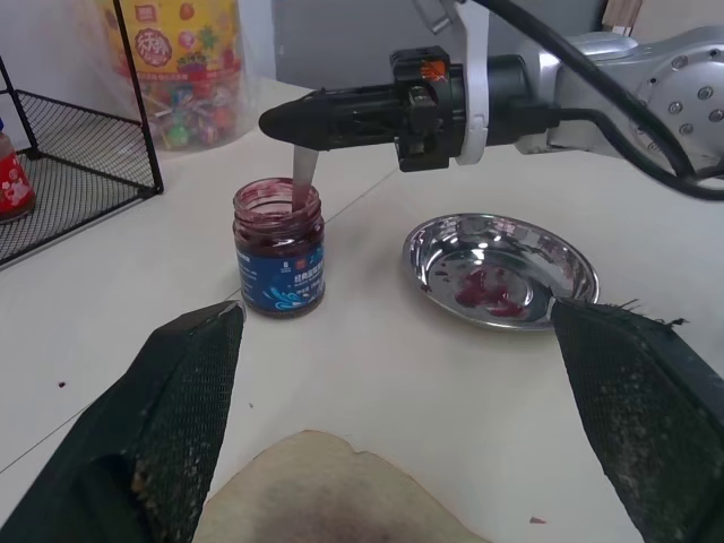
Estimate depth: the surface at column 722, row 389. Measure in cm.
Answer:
Somewhere near 6.2 cm.
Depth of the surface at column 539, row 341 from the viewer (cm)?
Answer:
29.3 cm, roughly.
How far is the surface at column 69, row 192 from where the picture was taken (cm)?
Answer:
42.3 cm, roughly.
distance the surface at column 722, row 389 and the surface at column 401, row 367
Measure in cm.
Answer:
My estimate is 21.4 cm.
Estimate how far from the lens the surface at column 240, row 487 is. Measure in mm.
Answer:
198 mm.
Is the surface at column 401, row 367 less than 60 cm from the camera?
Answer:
Yep
